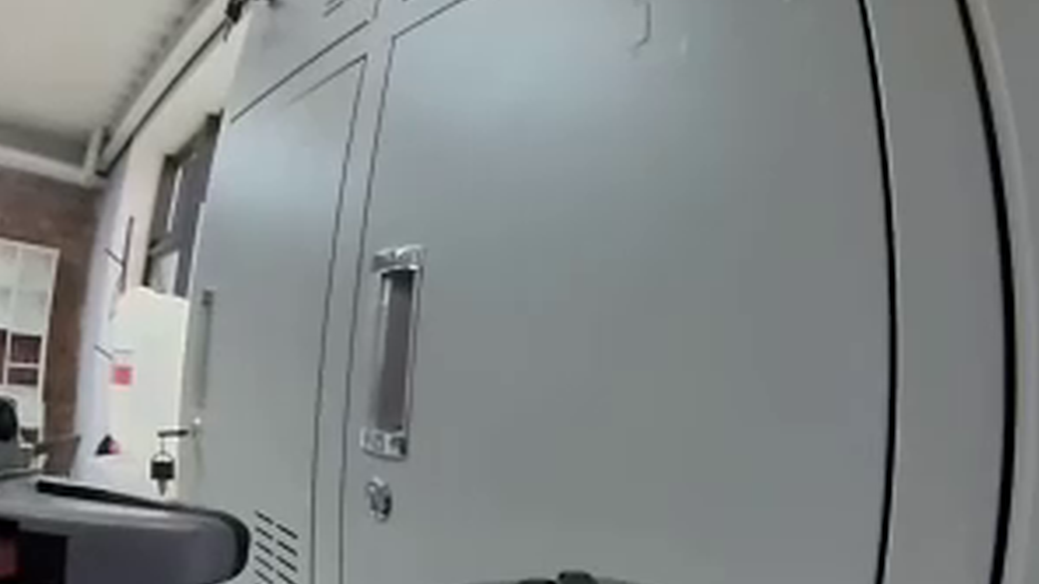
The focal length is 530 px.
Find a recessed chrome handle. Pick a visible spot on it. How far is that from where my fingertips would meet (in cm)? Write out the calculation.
Where the fingertips would meet: at (512, 570), depth ≈ 10.7 cm
Recessed chrome handle: at (397, 267), depth ≈ 26.9 cm
Ahead = object depth − fingertip depth = 26.9 − 10.7 = 16.2 cm
Right of the fingertips ≈ -7.0 cm
Down from the fingertips ≈ -8.1 cm
Straight-line distance = √(ahead² + right² + down²) = √(16.2² + (-7.0)² + (-8.1)²) = 19.4 cm
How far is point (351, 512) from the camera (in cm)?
26.9
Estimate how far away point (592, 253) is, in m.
0.20
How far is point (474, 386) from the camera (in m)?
0.22
